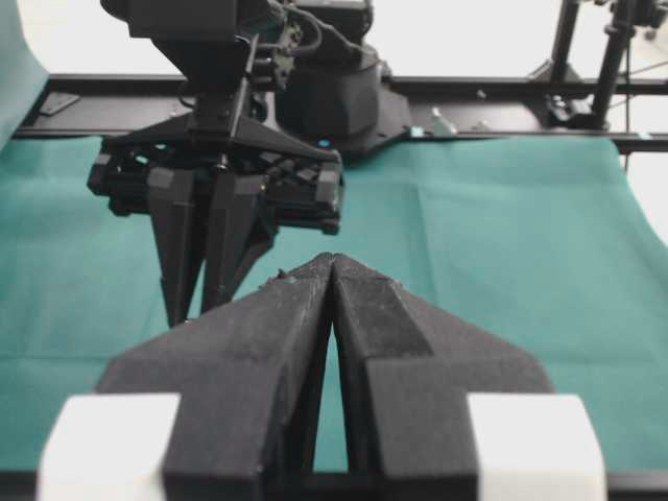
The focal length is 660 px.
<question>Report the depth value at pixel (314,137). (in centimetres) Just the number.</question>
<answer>66.4</answer>
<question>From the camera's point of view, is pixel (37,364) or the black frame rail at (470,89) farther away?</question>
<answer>black frame rail at (470,89)</answer>
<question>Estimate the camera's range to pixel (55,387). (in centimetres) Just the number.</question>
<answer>45.2</answer>
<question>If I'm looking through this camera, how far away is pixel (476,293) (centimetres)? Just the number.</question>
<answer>52.6</answer>
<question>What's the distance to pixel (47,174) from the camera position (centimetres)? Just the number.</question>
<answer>65.1</answer>
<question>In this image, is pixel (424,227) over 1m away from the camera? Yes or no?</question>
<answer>No.</answer>
